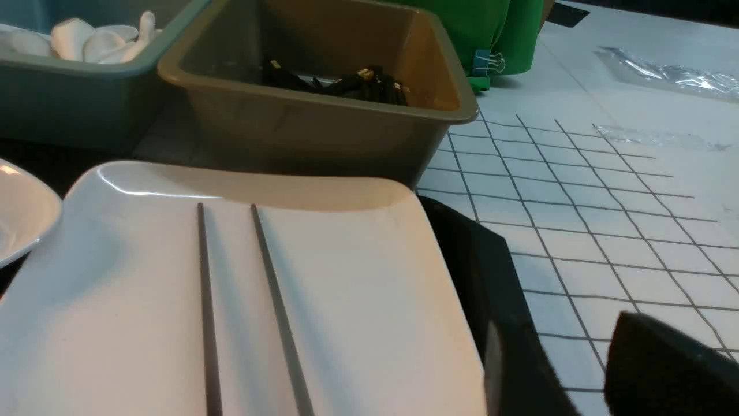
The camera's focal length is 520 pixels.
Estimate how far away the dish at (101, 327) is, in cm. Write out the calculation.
True size ≈ 25.0 cm
Edge pixels: (7, 288), (454, 288)
Size in pixels = 454 - 7 = 447 px
Distance from the camera = focal length · true size / size in pixels = 520 · 25.0 / 447 = 29.1 cm
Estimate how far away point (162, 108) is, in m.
0.486
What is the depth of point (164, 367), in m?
0.265
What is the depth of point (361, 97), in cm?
55.0
